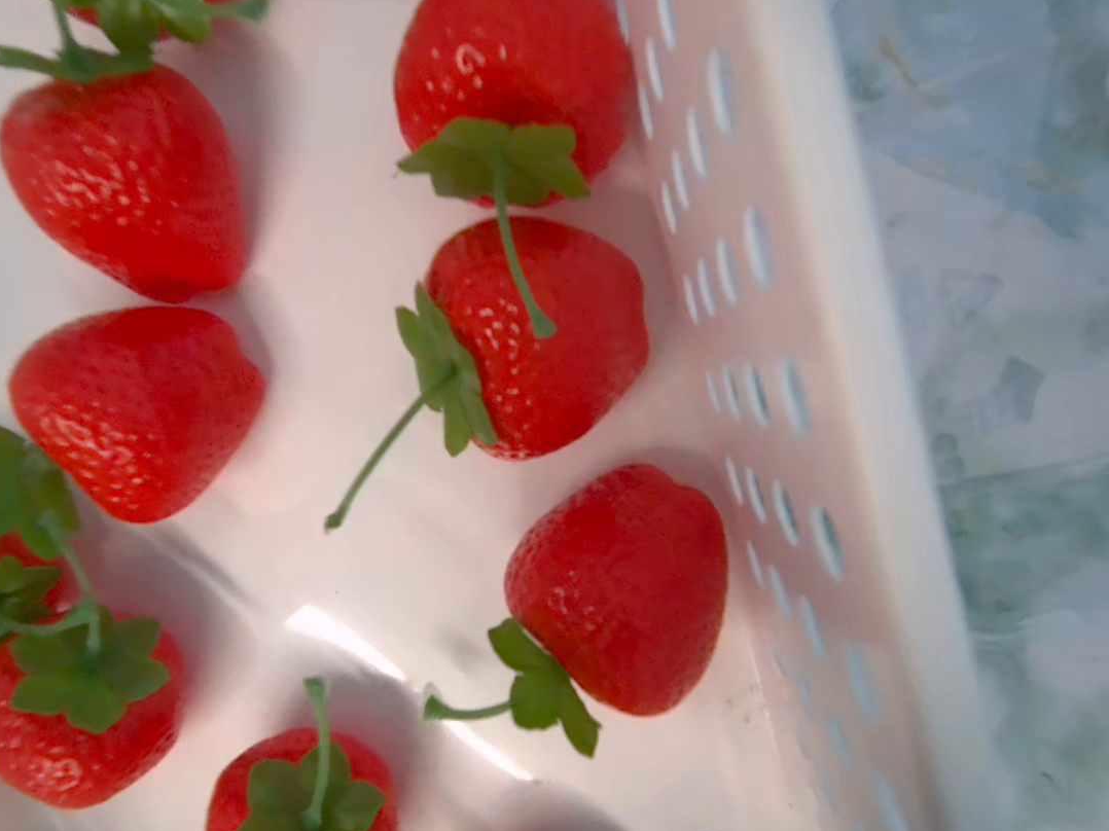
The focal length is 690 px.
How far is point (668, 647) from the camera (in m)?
0.124
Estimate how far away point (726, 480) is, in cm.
13.7
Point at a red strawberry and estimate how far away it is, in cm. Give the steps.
Pixel: (138, 393)
Endpoints: (65, 470), (217, 318)
Apparent size = √((217 − 65)² + (470 − 318)²) = 215 px
True size ≈ 4.0 cm
Depth = focal length × true size ÷ apparent size = 690 × 4.0 ÷ 215 = 12.8 cm
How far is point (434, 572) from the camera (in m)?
0.156
